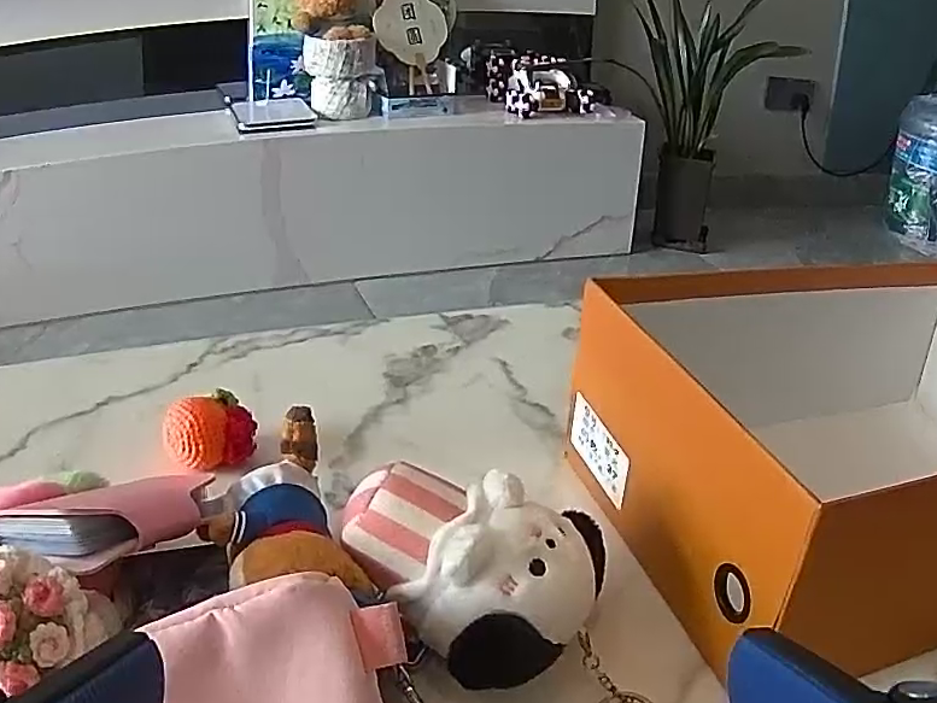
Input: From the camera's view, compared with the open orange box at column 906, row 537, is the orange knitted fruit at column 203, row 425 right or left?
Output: Left.
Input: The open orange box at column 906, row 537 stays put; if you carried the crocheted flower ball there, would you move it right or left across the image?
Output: Right.
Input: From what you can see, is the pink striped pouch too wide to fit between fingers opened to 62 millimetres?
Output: No.
